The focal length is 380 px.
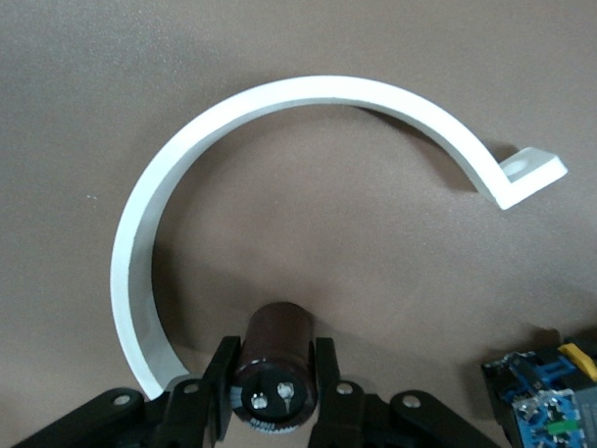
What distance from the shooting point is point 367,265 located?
16.3 centimetres

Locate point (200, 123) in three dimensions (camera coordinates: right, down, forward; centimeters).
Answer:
(-3.2, -3.3, 12.4)

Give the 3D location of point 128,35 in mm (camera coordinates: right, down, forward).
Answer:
(-64, -71, 144)

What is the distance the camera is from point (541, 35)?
144 mm

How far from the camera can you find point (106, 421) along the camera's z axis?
100 mm

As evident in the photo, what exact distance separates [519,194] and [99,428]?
0.483 feet

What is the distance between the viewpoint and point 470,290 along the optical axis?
0.544 feet

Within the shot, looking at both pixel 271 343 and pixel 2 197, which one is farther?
pixel 2 197

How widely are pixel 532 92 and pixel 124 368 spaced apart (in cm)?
21.0

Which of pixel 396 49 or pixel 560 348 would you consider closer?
pixel 396 49

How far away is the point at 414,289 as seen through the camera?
0.544 ft

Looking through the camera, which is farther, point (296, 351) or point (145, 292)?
point (145, 292)

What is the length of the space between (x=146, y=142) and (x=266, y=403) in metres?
0.109

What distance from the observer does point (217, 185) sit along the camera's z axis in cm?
15.5

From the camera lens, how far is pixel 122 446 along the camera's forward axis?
0.104 metres

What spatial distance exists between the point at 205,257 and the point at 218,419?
0.064 metres

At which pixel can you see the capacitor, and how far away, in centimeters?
[275,328], 14.4 centimeters

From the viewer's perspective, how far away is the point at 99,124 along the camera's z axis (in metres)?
0.151
